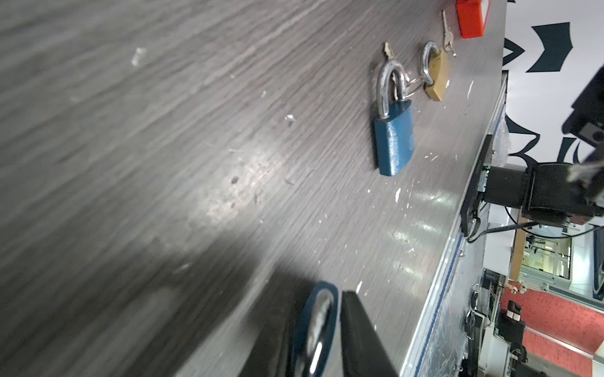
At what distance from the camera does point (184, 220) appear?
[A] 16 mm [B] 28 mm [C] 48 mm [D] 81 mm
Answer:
D
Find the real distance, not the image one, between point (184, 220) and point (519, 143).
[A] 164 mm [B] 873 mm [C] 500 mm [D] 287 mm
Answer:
B
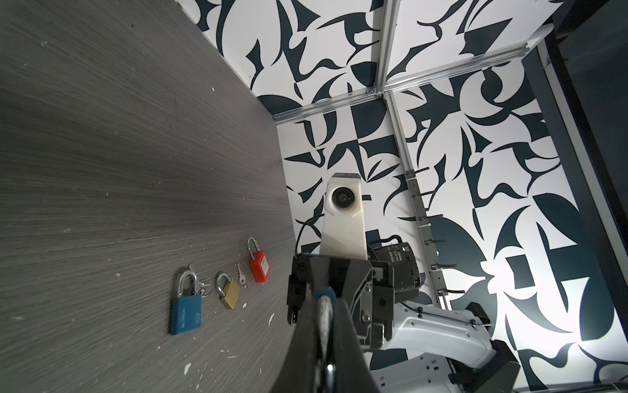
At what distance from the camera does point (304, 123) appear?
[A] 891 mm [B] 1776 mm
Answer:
A
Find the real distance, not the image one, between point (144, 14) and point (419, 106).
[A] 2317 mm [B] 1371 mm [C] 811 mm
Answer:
C
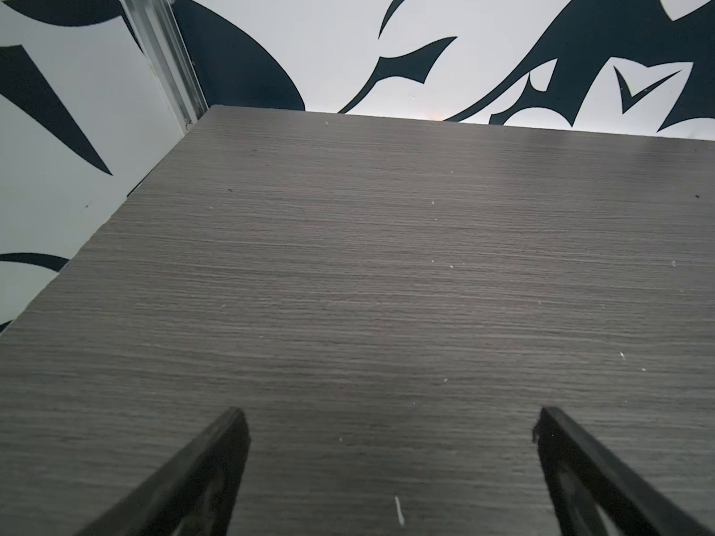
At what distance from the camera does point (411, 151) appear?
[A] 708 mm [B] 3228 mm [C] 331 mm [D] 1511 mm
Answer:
C
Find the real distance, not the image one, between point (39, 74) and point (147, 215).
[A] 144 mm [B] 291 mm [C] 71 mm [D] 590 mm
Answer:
A
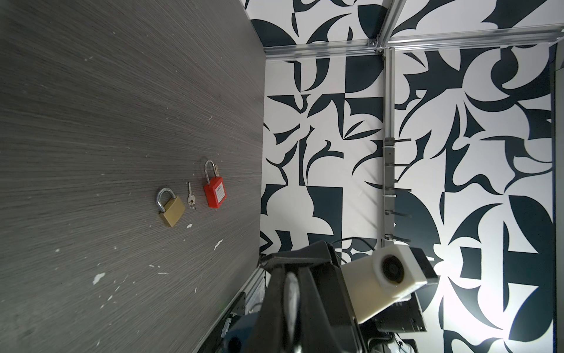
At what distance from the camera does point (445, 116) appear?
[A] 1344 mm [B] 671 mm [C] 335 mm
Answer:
B
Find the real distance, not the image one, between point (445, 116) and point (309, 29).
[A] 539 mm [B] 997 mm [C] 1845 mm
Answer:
A
